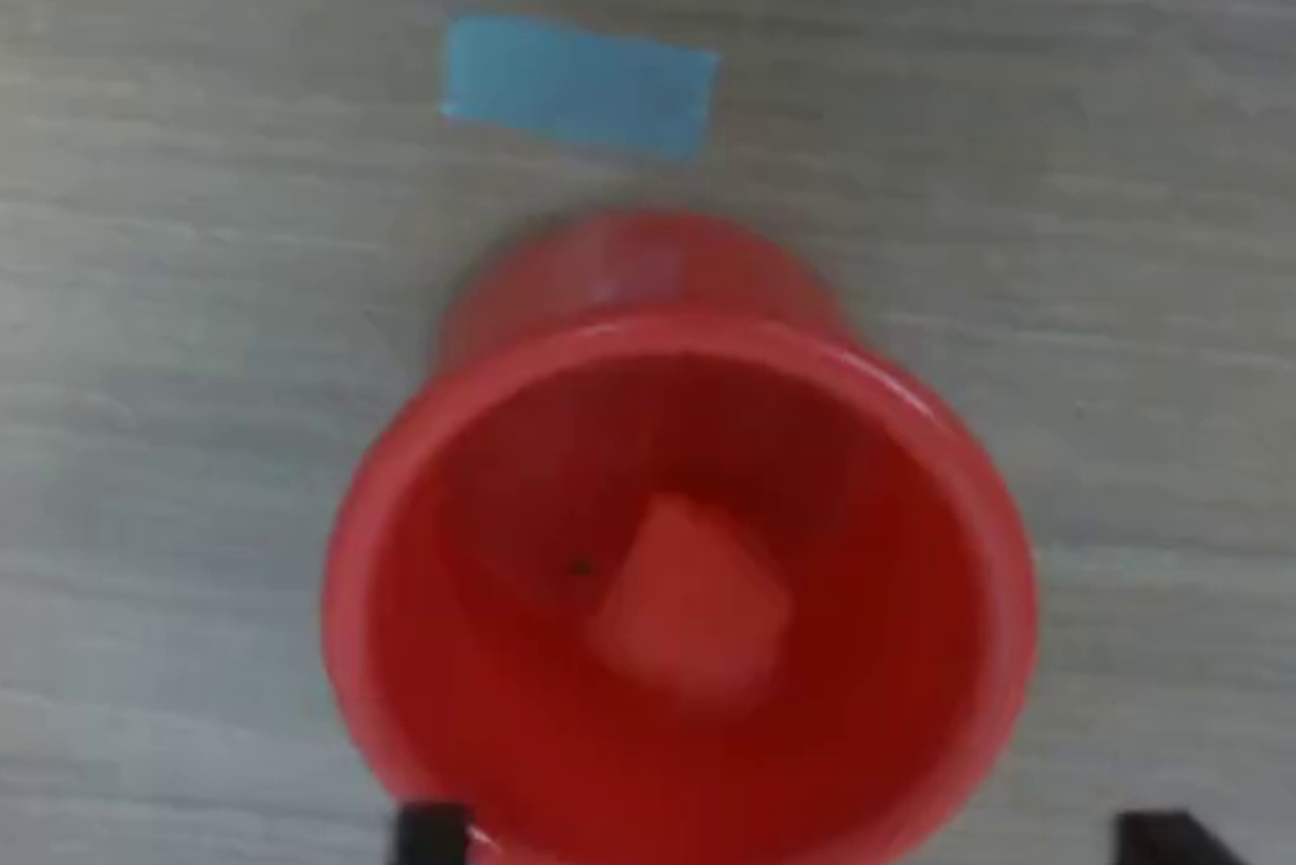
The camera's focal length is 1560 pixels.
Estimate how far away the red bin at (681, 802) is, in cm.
21.7
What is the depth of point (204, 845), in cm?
32.1
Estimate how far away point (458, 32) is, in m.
0.256
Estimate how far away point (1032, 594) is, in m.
0.203
